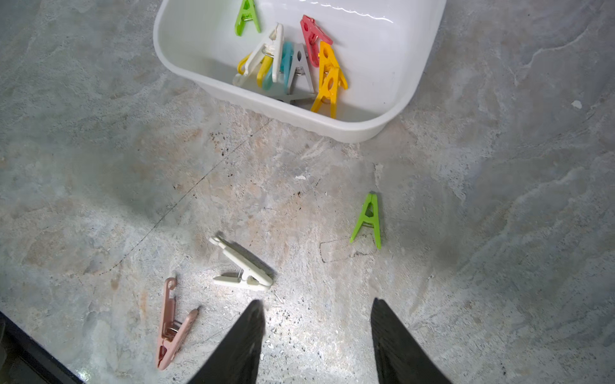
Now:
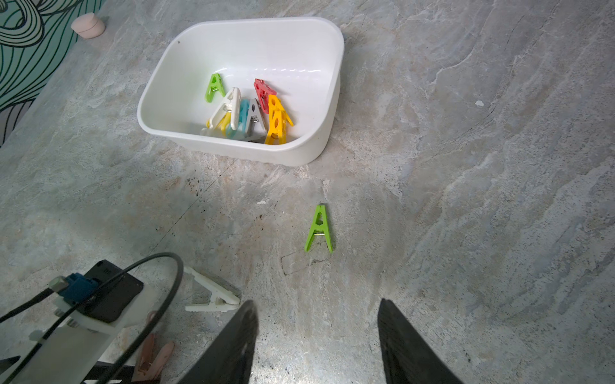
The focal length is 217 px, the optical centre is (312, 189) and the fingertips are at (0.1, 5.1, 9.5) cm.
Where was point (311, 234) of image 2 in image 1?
[359, 225]
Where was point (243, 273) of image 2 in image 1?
[277, 253]
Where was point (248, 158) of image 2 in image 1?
[289, 122]
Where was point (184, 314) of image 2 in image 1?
[210, 284]
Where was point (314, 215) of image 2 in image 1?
[363, 204]
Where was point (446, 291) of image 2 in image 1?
[494, 306]
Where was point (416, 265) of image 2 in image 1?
[467, 276]
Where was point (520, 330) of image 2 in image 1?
[561, 354]
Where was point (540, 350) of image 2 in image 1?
[575, 375]
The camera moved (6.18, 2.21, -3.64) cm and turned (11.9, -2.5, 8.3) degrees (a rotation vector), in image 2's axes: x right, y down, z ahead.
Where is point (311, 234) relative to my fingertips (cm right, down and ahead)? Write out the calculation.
In image 1: (359, 225)
Lens distortion: small
Without the rotation = (359, 225) rotated by (-11.9, 2.5, -8.3) degrees = (380, 266)
Parallax in x = 380 - 311 = 69 px
Pixels from centre = 380 - 312 = 68 px
Depth = (focal length * move right - pixels from centre * move ahead) / parallax = (217 * 6.18 - 68 * (-3.64)) / 69 = (1341.06 - (-247.52)) / 69 = 1588.58 / 69 = 23.0 cm
Right of the camera: about -0.1 cm
Down from the camera: about 4.4 cm
From the fingertips = (right, down, depth) - fingertips = (-0.1, 4.4, 23.0) - (0.1, 5.1, 9.5) = (-0.2, -0.7, 13.5) cm
If I closed now, would that point be between the fingertips? no
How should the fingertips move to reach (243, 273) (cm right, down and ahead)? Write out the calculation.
In image 1: (277, 253)
Lens distortion: small
Without the rotation = (277, 253) rotated by (-11.9, 2.5, -8.3) degrees = (298, 310)
Parallax in x = 298 - 243 = 55 px
Pixels from centre = 298 - 312 = -14 px
Depth = (focal length * move right - pixels from centre * move ahead) / parallax = (217 * 6.18 - (-14) * (-3.64)) / 55 = (1341.06 - 50.96) / 55 = 1290.1 / 55 = 23.5 cm
Right of the camera: about -7.5 cm
Down from the camera: about 8.5 cm
From the fingertips = (right, down, depth) - fingertips = (-7.5, 8.5, 23.5) - (0.1, 5.1, 9.5) = (-7.6, 3.4, 14.0) cm
If I closed now, would that point be between the fingertips? no
